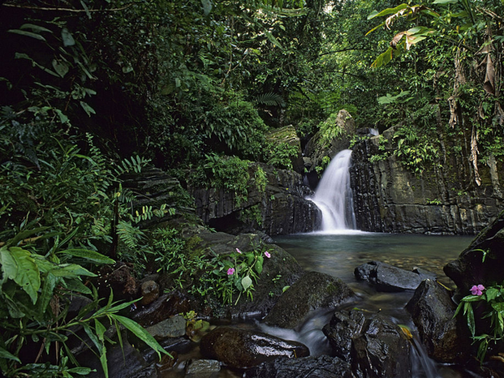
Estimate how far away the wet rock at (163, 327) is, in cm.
235.4
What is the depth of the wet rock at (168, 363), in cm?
196.5
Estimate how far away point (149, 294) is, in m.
2.641
